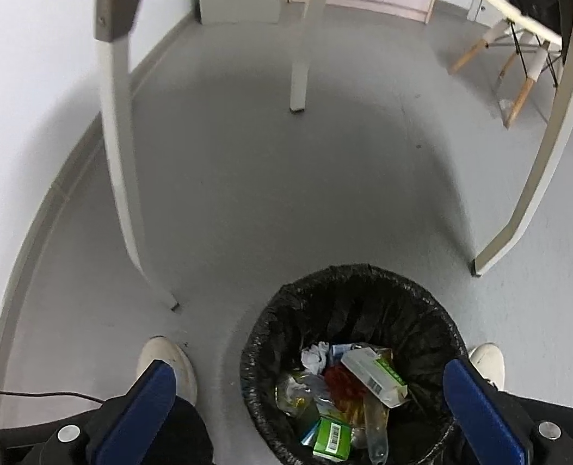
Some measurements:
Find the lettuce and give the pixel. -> Not found
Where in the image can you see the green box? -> [332, 438]
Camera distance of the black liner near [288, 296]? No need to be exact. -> 15 in
